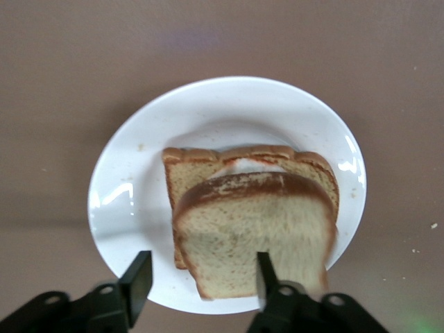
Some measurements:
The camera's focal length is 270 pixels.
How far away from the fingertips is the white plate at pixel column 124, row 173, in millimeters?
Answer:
92 millimeters.
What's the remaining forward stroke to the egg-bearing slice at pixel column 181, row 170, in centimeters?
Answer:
4.2 centimeters.
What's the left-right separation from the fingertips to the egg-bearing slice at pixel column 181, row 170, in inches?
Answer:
0.8 inches left.
